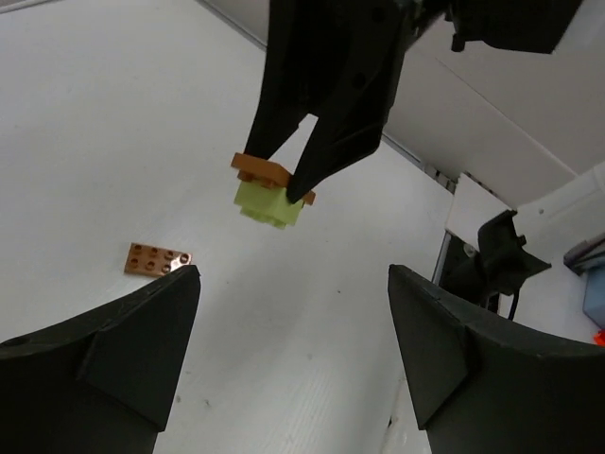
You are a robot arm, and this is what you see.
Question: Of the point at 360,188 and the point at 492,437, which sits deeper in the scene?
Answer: The point at 360,188.

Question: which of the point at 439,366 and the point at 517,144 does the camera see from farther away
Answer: The point at 517,144.

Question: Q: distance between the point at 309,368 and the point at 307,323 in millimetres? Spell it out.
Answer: Fifty-one millimetres.

